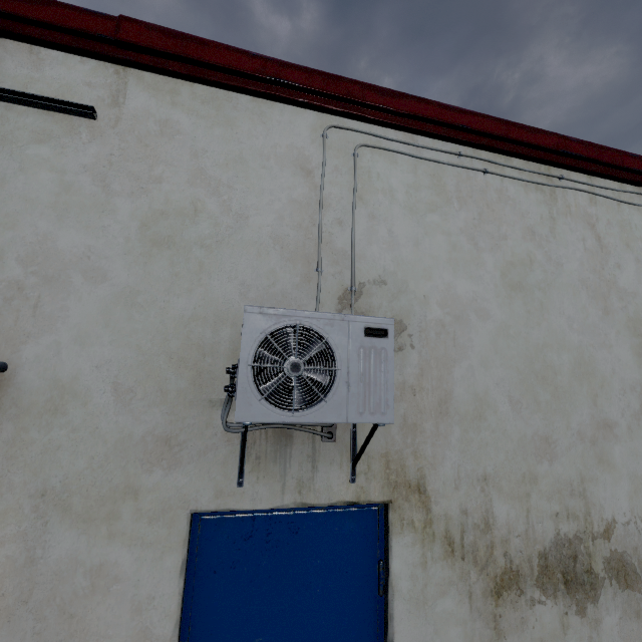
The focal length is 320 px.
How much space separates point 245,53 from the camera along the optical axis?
215cm

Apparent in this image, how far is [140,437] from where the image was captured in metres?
1.69

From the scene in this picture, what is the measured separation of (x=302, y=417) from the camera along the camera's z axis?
58.9 inches

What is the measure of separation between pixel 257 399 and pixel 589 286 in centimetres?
283

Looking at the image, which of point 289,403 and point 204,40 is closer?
point 289,403

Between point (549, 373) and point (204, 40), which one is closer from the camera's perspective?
point (204, 40)

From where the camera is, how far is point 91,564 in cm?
155

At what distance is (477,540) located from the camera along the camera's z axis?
203 centimetres

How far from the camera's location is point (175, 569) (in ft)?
5.34

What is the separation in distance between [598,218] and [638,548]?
2584 mm

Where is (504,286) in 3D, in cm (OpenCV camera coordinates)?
(139, -26, 243)

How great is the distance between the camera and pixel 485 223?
8.18ft

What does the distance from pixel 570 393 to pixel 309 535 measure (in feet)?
6.98

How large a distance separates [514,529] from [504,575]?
28cm

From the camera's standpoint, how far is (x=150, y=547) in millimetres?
1620

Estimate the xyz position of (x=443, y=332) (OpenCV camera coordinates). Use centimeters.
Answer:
(86, 8, 224)

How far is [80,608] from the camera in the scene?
151 cm

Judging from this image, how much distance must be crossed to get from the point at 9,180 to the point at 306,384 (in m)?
1.97

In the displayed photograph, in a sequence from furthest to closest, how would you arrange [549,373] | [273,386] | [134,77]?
1. [549,373]
2. [134,77]
3. [273,386]

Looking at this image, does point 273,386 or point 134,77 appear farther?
point 134,77

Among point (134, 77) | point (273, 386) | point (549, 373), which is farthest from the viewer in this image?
point (549, 373)

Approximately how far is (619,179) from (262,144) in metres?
3.18

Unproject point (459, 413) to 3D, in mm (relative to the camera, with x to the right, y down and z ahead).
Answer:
(934, 624, 2158)
